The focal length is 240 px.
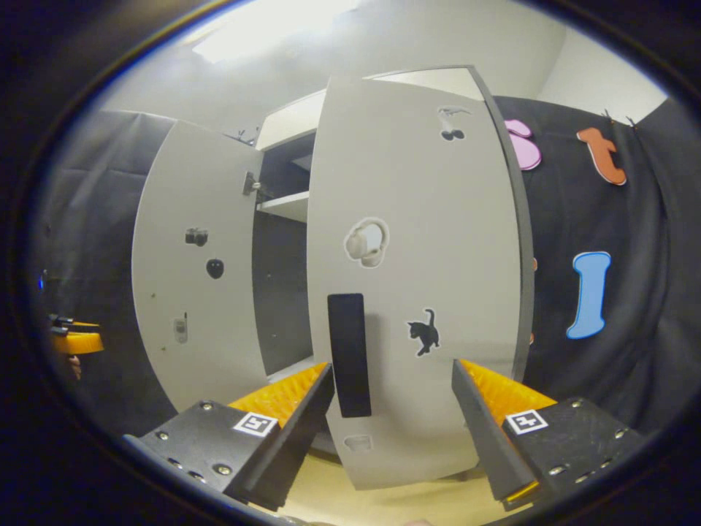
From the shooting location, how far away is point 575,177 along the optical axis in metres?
0.417

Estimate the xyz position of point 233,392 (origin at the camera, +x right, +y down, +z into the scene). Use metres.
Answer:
(-0.264, 0.299, 0.377)

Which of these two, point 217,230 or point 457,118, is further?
point 217,230

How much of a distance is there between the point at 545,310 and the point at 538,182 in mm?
440

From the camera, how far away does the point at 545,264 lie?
48.6cm

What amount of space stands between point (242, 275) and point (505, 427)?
0.494m

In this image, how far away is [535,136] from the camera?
46.9 cm

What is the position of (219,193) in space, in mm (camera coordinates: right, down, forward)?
(-262, -150, 389)

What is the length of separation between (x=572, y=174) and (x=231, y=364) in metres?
1.072

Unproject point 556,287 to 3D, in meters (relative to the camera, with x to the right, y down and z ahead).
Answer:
(0.578, 0.077, 0.469)

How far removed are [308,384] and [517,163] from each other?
1.242 feet

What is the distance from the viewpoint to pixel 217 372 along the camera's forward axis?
0.357 m

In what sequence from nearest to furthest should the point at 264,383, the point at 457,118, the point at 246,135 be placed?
1. the point at 457,118
2. the point at 264,383
3. the point at 246,135

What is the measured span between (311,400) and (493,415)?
0.299 feet

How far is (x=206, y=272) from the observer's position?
1.220 ft

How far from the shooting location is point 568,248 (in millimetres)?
448

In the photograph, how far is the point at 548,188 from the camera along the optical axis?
0.469 m

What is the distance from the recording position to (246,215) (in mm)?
461

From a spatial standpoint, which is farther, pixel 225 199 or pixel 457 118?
pixel 225 199

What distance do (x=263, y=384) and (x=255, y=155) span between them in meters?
0.601

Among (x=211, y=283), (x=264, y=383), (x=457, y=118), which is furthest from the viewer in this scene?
(x=264, y=383)

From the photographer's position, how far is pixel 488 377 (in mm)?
105

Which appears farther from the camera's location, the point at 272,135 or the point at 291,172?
the point at 291,172
